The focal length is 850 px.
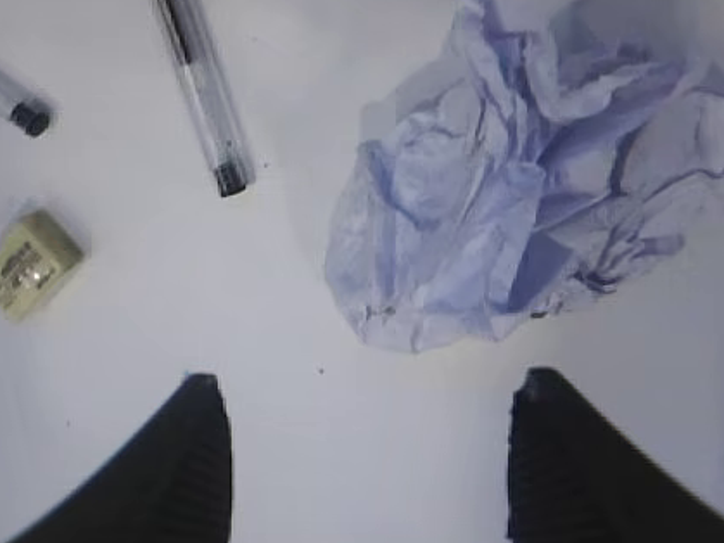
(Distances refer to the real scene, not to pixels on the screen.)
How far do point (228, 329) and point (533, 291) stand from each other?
0.132 meters

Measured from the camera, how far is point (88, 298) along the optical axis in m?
0.289

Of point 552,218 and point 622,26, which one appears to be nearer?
point 552,218

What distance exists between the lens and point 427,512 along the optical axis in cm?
27.4

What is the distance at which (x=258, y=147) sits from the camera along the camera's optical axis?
0.813 feet

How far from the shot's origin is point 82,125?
10.45 inches

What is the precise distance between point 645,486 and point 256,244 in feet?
0.608

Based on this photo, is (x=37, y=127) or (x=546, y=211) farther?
(x=37, y=127)

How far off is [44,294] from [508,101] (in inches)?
7.06

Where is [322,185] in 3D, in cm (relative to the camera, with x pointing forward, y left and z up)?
(24.5, 1.2, 2.5)

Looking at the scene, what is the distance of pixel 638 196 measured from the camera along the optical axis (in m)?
0.195

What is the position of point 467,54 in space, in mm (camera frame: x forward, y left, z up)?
(168, -21, 44)

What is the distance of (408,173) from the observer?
0.669ft

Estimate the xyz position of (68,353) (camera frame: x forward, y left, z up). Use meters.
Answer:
(0.302, 0.103, -0.028)

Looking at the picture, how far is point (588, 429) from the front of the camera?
9.9 centimetres

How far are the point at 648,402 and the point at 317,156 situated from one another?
11.5 cm

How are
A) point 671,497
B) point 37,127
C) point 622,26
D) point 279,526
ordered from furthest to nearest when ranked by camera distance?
1. point 279,526
2. point 37,127
3. point 622,26
4. point 671,497

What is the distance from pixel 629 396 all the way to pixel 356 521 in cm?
10.1

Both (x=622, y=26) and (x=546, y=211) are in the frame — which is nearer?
(x=546, y=211)

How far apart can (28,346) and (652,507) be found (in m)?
0.267

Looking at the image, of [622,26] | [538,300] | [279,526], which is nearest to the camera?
[538,300]

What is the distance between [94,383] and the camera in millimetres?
303

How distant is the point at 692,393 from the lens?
0.230m
